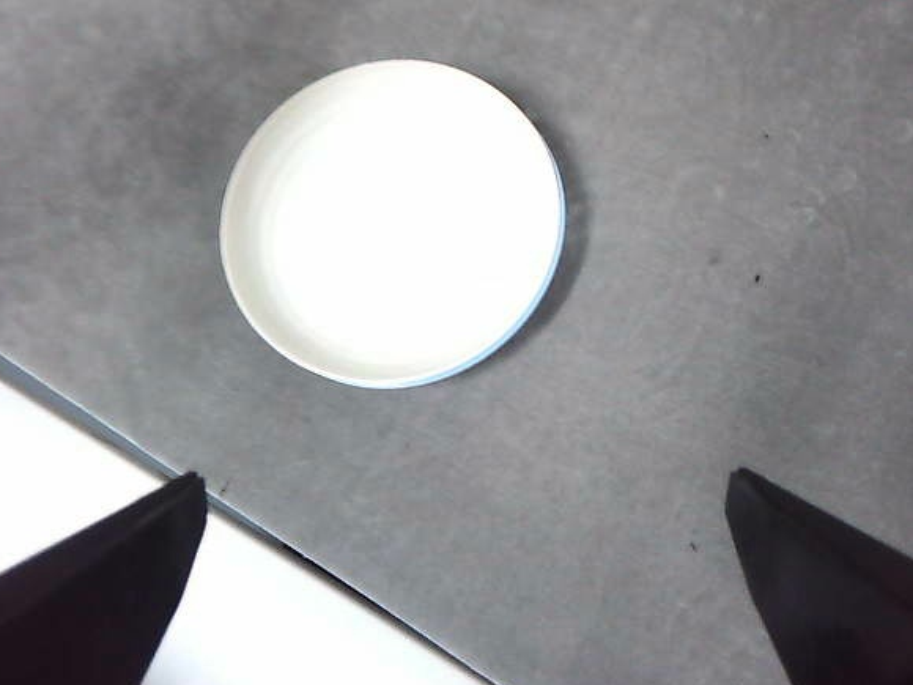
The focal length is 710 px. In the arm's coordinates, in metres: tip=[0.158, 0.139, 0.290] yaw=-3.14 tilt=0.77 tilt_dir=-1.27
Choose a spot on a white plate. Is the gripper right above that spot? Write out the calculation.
White plate: pixel (392, 232)
Going straight down, the gripper lands at: (606, 557)
Error right in the picture: about -0.119 m
Error up in the picture: about 0.191 m
Picture right, in the arm's axes = (cos(yaw), sin(yaw)) = (cos(-3.14), sin(-3.14)) = (-1.000, -0.002)
Picture up, in the arm's axes = (-sin(yaw), cos(yaw)) = (0.002, -1.000)
Move = error right * picture right + error up * picture up = -0.119 * (-1.000, -0.002) + 0.191 * (0.002, -1.000) = (0.119, -0.191) m
New position = tip + move = (0.158, 0.139) + (0.119, -0.191) = (0.277, -0.052) m
Distance to move = sqrt(0.119^2 + (-0.191)^2) = 0.225 m
Lined up (within 0.02 m)? 0.225 >= 0.02, so no
